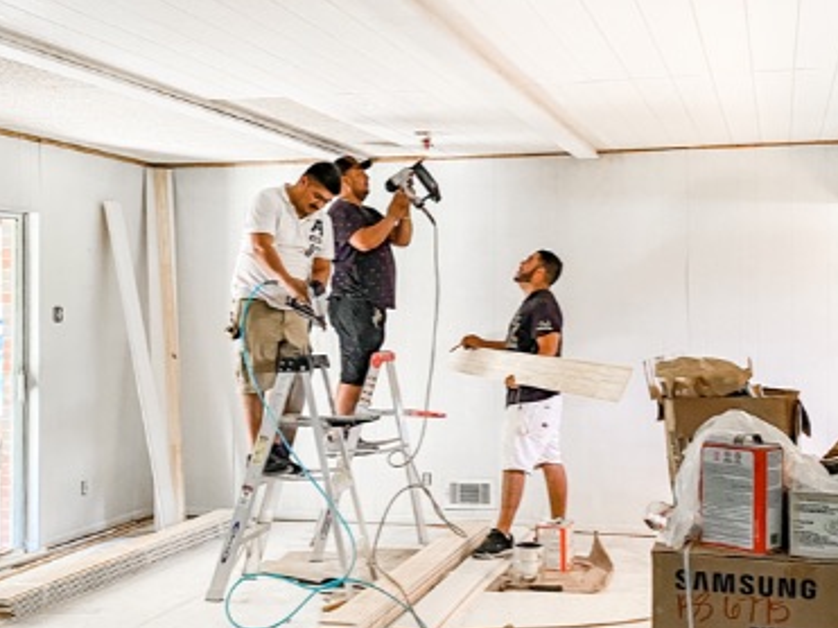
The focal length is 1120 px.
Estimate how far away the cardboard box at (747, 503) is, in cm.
245.9
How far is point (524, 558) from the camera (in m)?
5.395
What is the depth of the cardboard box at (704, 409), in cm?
292.4
